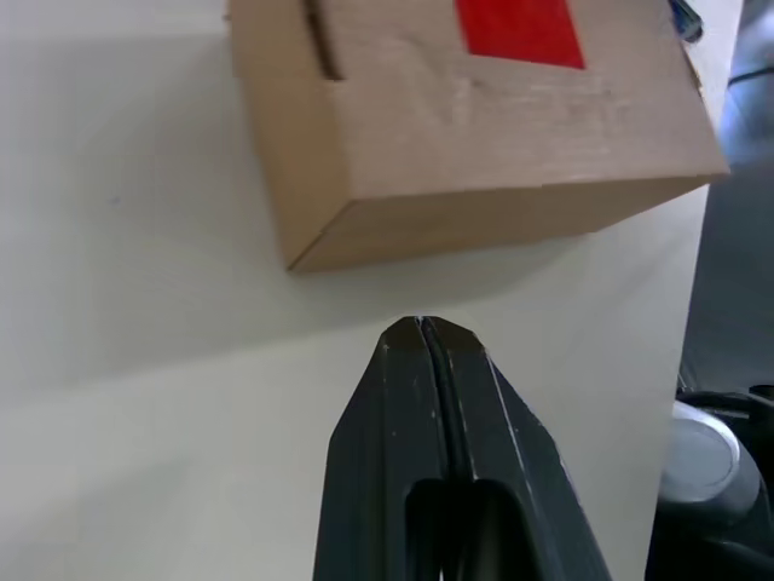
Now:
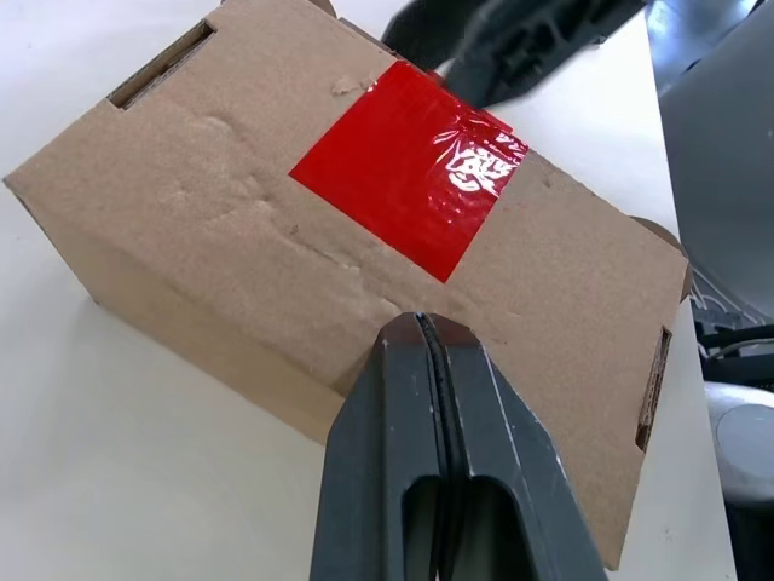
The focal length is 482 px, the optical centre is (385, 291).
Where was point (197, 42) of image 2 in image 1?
out of view
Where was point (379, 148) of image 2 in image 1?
out of view
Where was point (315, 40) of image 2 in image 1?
out of view
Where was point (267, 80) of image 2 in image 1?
out of view
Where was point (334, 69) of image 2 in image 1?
out of view
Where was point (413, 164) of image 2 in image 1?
out of view
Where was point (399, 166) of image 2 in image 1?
out of view
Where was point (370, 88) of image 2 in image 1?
out of view
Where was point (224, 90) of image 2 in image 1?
out of view
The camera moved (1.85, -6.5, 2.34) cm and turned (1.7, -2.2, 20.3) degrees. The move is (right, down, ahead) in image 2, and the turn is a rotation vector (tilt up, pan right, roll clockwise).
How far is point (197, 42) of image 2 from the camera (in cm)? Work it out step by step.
In image 1: out of view, so can't triangulate
Depth ≈ 11.8 cm
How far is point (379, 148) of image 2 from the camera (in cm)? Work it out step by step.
In image 1: out of view, so can't triangulate
Depth ≈ 11.5 cm
